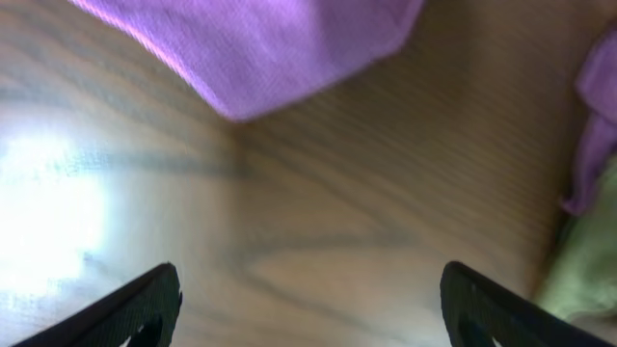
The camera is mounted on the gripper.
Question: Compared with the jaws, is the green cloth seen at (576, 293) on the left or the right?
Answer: right

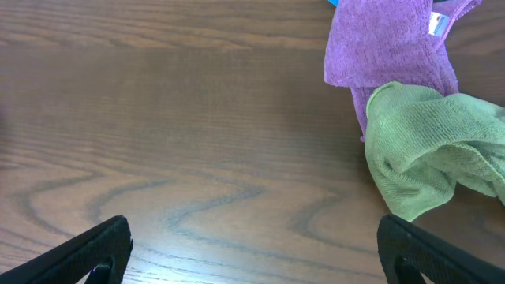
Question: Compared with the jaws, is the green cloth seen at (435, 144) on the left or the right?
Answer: right

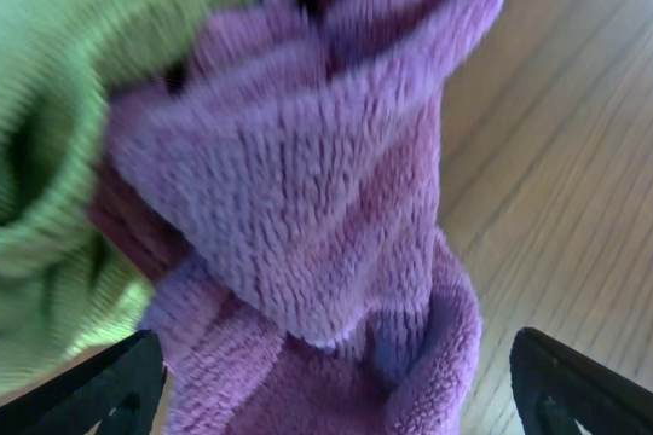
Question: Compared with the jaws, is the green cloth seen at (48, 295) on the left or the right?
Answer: left

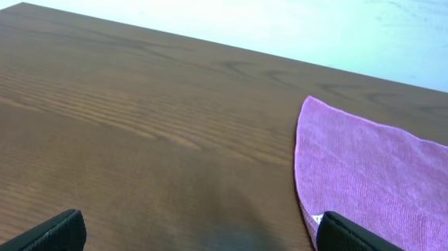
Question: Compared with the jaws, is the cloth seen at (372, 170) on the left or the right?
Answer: right

